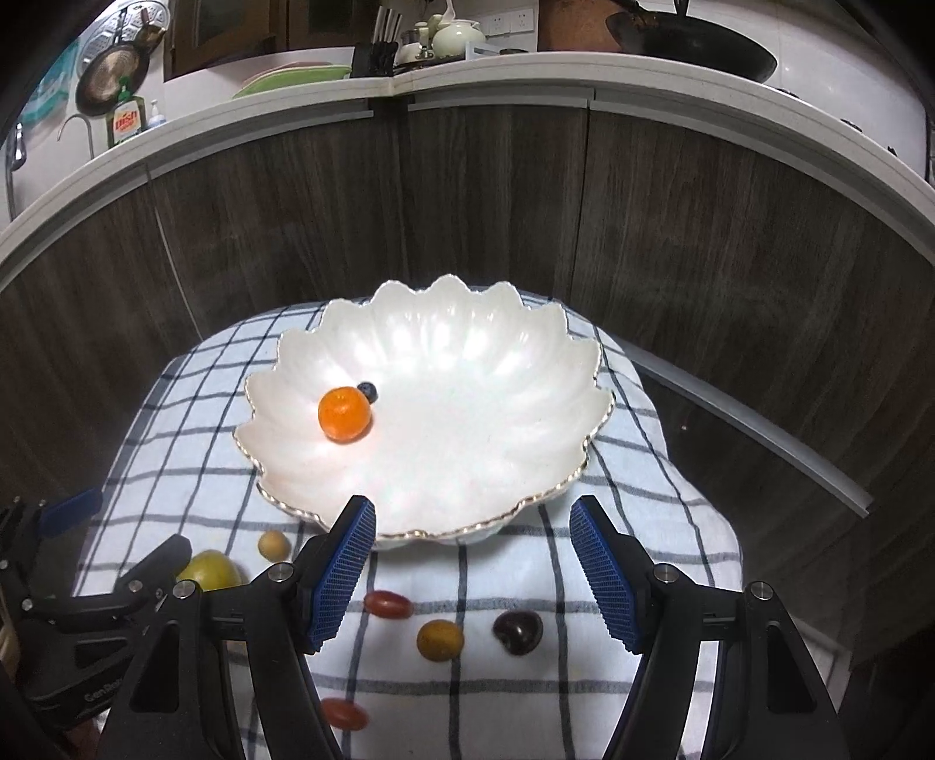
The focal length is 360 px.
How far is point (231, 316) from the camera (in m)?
0.492
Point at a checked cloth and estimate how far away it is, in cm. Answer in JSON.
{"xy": [180, 476], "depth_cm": 25.7}
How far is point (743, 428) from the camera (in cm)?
39.3
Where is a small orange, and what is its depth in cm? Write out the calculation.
Pixel: (342, 410)
Edges: (332, 389), (356, 437)
Apparent span = sqrt((356 - 332)**2 + (437 - 389)**2) = 54 px
True span ~ 4.3 cm
Distance from the camera = focal length * true span / apparent span = 360 * 4.3 / 54 = 28.7 cm
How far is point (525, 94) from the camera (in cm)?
34.7
